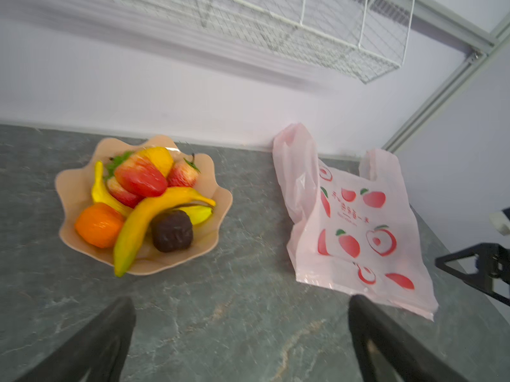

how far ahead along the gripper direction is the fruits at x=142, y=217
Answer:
Still 19.1 cm.
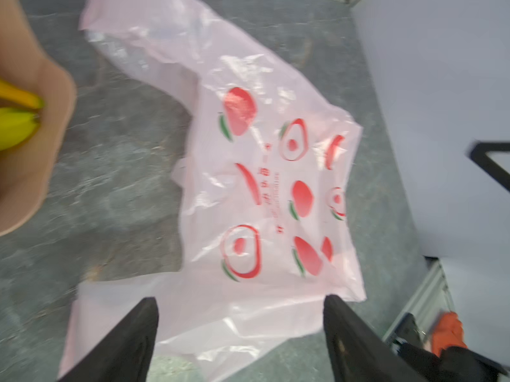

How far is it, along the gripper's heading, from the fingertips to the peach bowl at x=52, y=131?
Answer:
Close to 12.3 cm.
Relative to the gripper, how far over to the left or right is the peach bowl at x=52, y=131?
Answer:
My estimate is 15.2 cm to the left.
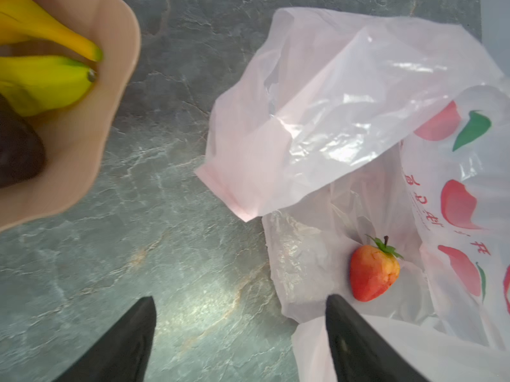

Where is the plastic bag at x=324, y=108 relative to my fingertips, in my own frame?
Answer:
Shift 4.5 cm to the right, 7.3 cm up and 5.0 cm forward.
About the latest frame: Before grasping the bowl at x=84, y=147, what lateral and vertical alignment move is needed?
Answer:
Move 9.5 cm to the left and 4.7 cm up to align with the bowl at x=84, y=147.
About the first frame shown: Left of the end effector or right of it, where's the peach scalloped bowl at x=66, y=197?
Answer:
Left, as far as I can tell.
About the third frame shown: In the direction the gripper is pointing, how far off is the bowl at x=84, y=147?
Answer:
The bowl at x=84, y=147: 7.4 cm.
